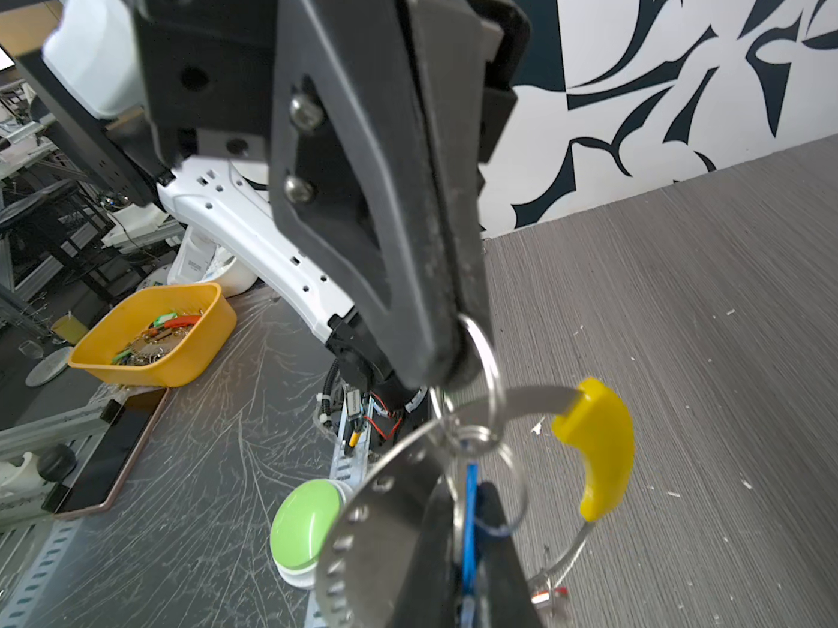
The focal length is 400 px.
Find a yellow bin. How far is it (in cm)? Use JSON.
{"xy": [155, 302], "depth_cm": 72.4}
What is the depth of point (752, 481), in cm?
33.1
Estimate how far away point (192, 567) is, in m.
0.414
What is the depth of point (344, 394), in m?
0.501
